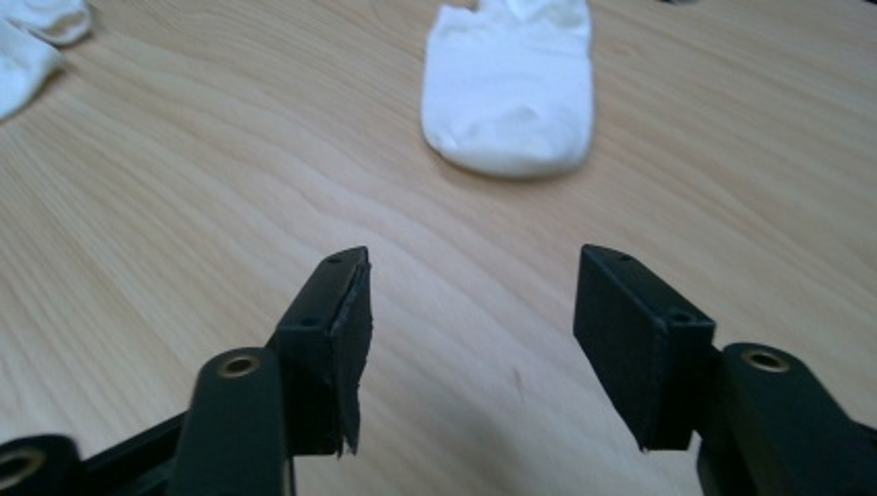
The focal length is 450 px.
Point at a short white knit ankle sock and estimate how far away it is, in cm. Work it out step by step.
Pixel: (507, 110)
Edge pixels: (425, 88), (590, 88)
Size in the image = 590 − 425 = 165 px
Real size ≈ 8.0 cm
Depth = focal length × real size ÷ size in the image = 450 × 8.0 ÷ 165 = 21.8 cm
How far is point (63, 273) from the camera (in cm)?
15.2
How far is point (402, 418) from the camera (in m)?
0.134
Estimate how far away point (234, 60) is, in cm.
22.4
